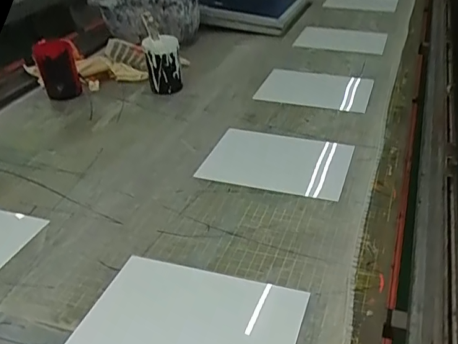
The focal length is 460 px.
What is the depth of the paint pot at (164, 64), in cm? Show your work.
Edge pixels: (160, 34), (168, 94)
Physical span ≈ 17.4 cm
Span in the image = √((168 - 160)² + (94 - 34)²) = 61 px
Depth = focal length × physical span / span in the image = 460 × 17.4 / 61 = 131.2 cm
